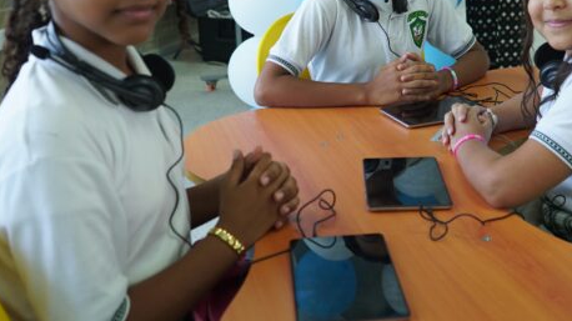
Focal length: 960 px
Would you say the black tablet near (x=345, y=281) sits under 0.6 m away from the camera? no
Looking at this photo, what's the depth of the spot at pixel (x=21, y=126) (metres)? 1.29
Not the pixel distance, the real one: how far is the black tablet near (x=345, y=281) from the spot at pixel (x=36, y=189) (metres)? 0.44
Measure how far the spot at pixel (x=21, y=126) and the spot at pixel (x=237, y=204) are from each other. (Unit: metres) 0.36
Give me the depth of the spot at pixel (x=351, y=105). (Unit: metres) 2.02
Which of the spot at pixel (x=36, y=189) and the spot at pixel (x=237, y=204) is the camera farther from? spot at pixel (x=237, y=204)
